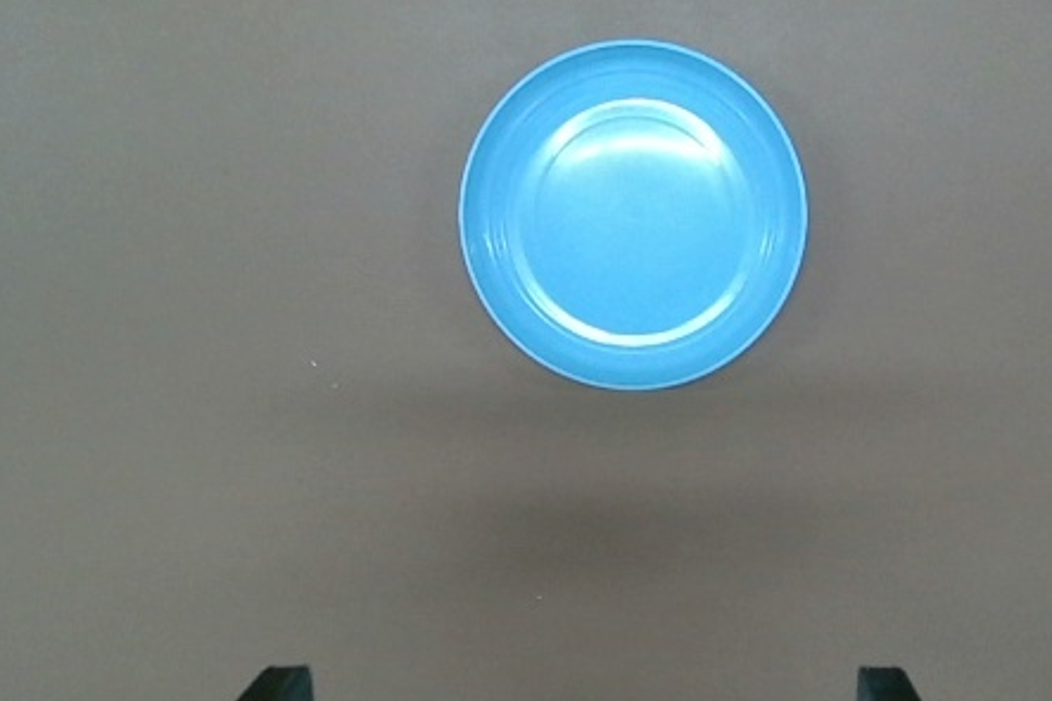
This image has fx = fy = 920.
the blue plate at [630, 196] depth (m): 0.54
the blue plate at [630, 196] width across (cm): 20
